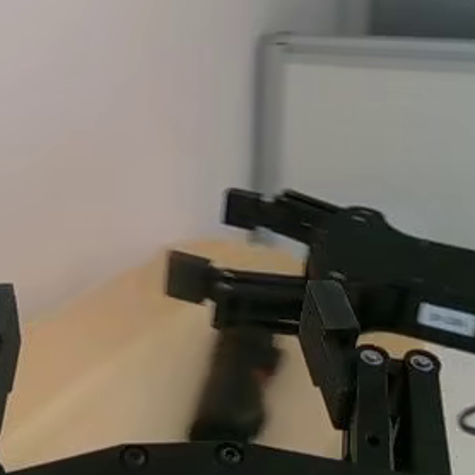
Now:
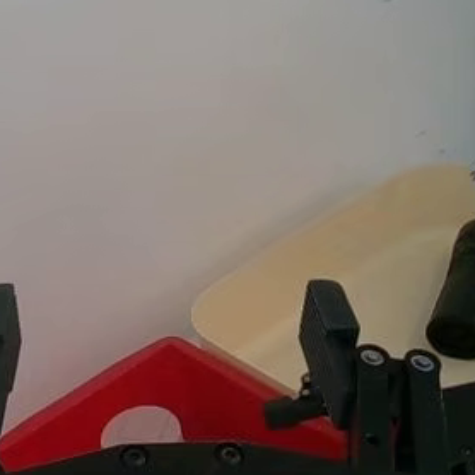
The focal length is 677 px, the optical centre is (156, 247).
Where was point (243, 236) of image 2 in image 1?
out of view
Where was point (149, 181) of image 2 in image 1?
out of view
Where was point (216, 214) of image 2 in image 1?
out of view
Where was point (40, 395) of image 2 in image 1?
out of view
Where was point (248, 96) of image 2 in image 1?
out of view
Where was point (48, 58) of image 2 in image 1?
out of view
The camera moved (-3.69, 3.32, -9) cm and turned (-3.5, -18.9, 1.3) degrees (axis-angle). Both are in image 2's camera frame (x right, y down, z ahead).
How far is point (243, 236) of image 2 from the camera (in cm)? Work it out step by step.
Same point in image 1: out of view, so can't triangulate
Depth ≈ 65.9 cm
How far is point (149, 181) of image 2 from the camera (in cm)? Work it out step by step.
Same point in image 1: out of view, so can't triangulate
Depth ≈ 57.5 cm
